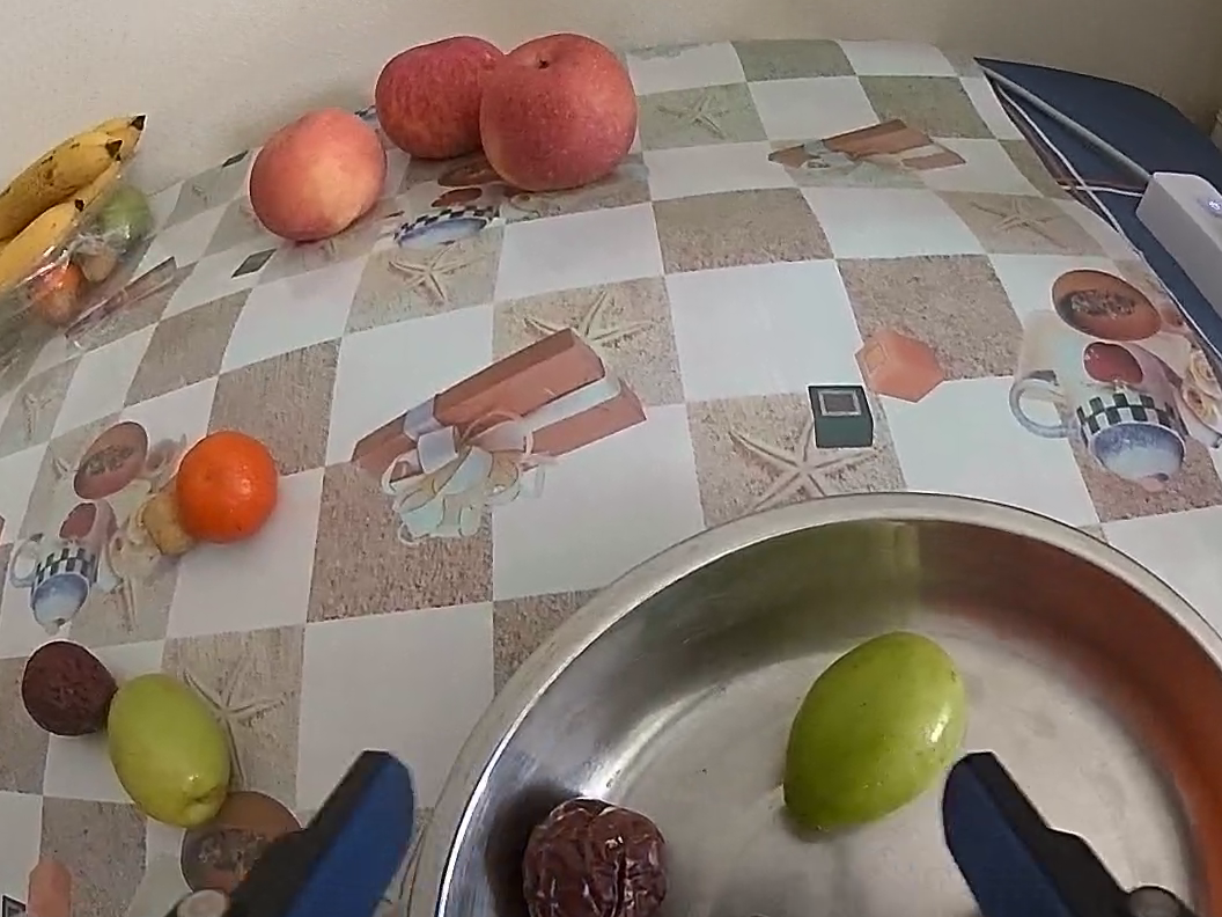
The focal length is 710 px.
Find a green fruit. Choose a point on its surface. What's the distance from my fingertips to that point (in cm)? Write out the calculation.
Where the fingertips would meet: pixel (678, 761), depth ~ 12.9 cm
Green fruit: pixel (878, 728), depth ~ 15.0 cm
Forward = object depth - fingertip depth = 15.0 - 12.9 = 2.1 cm
Right of the fingertips ~ 4.5 cm
Down from the fingertips ~ 0.0 cm
Distance = sqrt(forward**2 + right**2 + down**2) = sqrt(2.1**2 + 4.5**2 + 0.0**2) = 5.0 cm
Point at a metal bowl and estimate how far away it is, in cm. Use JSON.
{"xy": [1110, 697], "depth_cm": 17.1}
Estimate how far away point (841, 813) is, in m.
0.152
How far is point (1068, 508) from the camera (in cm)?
20.7
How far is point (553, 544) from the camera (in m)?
0.213
